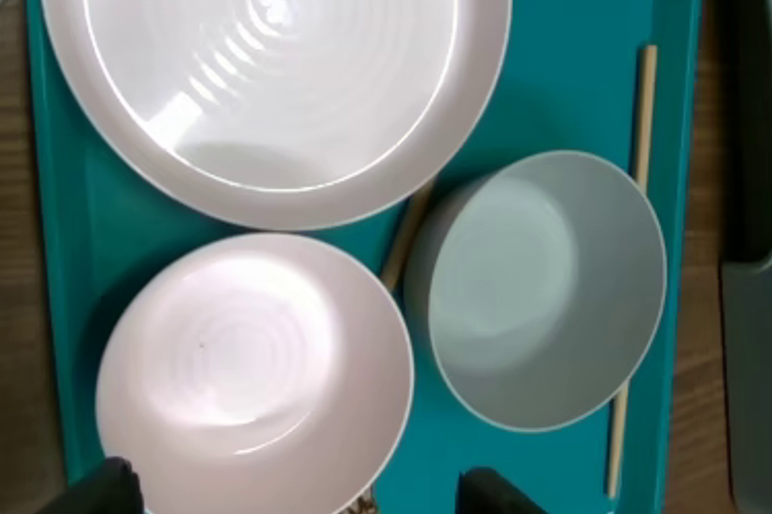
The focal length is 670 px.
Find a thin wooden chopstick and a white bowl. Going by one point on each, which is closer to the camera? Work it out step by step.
Thin wooden chopstick: at (649, 58), depth ≈ 32.7 cm
White bowl: at (278, 15), depth ≈ 26.9 cm
Comparison: 26.9 < 32.7
Closer: white bowl
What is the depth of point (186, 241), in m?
0.275
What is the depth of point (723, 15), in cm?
34.3
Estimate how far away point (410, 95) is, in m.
0.291
